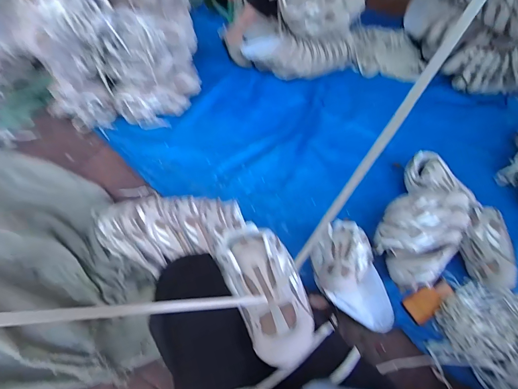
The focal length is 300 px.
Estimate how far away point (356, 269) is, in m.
0.77
